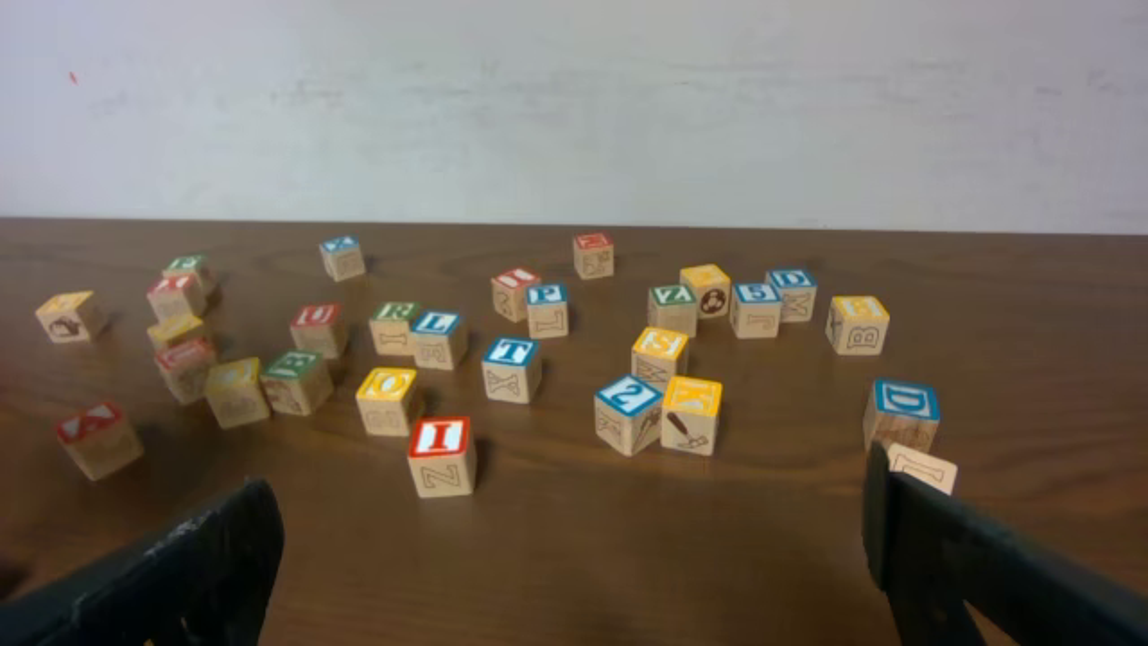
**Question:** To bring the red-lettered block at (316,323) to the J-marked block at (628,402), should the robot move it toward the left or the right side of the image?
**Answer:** Right

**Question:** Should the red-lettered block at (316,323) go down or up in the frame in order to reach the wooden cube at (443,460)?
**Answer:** Down

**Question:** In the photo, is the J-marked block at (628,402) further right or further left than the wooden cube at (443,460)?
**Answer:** Right

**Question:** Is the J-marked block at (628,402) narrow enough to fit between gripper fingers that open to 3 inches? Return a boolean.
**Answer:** True

